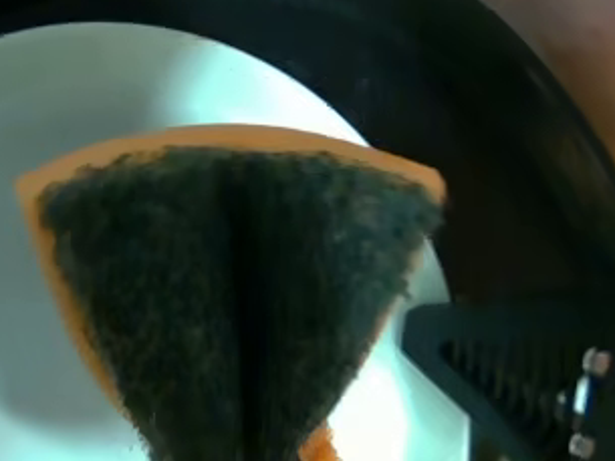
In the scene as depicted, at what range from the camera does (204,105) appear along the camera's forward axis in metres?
0.182

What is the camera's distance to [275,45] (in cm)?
20.6

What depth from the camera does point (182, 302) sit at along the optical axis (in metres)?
0.082

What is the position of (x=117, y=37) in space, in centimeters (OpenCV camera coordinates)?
(-4.9, -5.0, 16.5)

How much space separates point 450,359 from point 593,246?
12.2 centimetres

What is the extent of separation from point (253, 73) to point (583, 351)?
111mm

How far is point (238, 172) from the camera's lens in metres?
0.087

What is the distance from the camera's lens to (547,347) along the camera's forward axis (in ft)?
0.559

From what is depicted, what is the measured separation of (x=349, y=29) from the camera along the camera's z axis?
225 millimetres

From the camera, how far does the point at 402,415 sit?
21.0cm

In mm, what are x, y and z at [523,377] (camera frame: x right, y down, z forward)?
(56, 39, 178)

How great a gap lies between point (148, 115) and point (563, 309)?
11.6 centimetres

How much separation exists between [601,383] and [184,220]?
0.387ft

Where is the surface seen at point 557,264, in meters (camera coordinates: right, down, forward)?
(0.100, 0.014, 0.276)

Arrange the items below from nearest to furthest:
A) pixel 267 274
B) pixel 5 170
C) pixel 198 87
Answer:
pixel 267 274
pixel 5 170
pixel 198 87

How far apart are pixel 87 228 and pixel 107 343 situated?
1.5cm

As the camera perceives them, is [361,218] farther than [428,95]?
No

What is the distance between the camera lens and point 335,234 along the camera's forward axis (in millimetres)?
88

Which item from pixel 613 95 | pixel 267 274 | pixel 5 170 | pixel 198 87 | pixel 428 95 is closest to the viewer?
pixel 267 274

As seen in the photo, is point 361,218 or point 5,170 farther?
point 5,170

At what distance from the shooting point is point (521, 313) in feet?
0.574

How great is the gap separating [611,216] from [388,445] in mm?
149

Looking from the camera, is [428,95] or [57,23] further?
[428,95]
